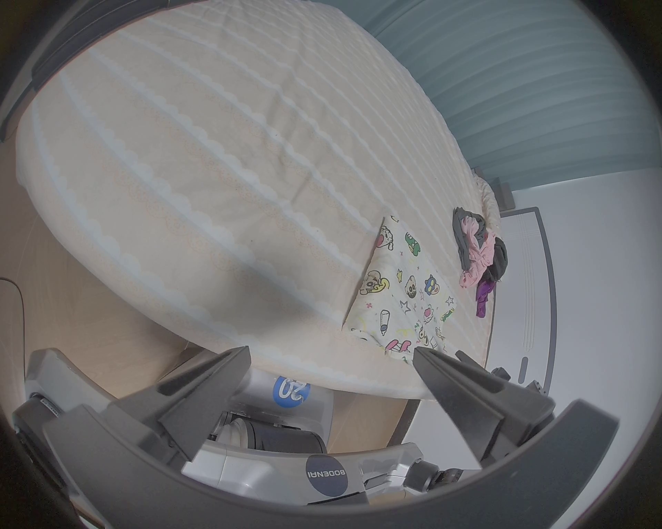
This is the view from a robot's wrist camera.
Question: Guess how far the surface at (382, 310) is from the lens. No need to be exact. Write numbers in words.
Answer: two hundred thirty-two millimetres

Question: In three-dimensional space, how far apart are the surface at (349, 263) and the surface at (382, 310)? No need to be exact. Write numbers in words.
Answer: eighty-one millimetres

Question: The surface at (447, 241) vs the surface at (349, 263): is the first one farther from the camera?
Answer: yes

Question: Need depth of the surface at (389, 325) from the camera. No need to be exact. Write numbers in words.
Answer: two hundred thirty-five millimetres

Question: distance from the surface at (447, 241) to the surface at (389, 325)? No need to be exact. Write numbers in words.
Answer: four hundred twenty millimetres

